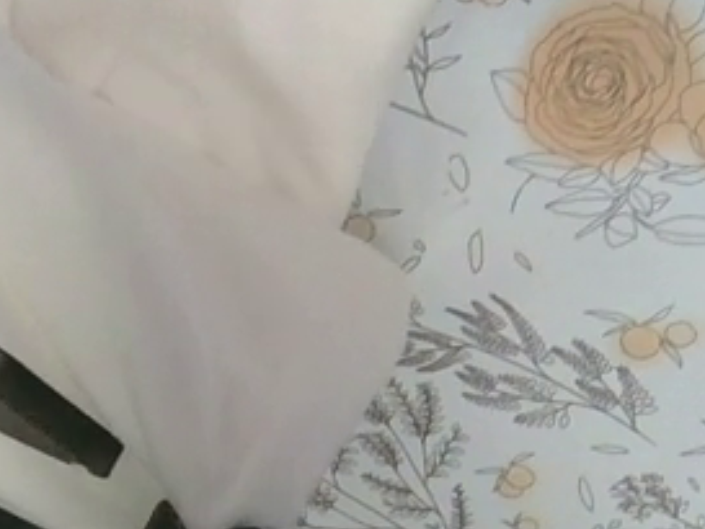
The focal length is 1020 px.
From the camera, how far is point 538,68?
28.4 cm

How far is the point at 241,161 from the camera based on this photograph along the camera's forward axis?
287 millimetres

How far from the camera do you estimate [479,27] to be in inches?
11.09

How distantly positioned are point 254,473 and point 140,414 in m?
0.018

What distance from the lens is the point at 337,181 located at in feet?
0.958

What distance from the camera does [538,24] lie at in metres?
0.280

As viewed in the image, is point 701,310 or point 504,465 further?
point 504,465

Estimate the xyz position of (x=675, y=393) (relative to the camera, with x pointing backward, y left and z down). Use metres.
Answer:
(-0.316, -0.096, 0.039)

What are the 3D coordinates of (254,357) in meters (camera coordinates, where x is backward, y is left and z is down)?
(-0.142, 0.014, 0.013)

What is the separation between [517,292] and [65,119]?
190 mm

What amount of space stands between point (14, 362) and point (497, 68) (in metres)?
0.183

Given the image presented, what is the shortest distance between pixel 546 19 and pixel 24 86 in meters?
0.169

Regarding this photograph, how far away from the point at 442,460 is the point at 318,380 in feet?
0.656

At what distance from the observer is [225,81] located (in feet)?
0.923

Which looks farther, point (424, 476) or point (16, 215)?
point (424, 476)

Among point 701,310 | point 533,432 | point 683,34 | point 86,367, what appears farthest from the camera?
point 533,432

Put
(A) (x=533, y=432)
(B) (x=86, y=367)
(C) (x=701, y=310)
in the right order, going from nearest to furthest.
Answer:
(B) (x=86, y=367), (C) (x=701, y=310), (A) (x=533, y=432)

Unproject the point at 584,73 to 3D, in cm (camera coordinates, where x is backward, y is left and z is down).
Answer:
(-28.3, -6.0, -4.9)

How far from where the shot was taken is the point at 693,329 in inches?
12.11

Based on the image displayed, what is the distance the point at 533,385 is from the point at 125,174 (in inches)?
8.03

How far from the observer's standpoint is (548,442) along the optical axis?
0.329m

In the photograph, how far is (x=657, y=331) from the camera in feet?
1.014

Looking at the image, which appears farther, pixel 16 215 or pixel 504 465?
pixel 504 465
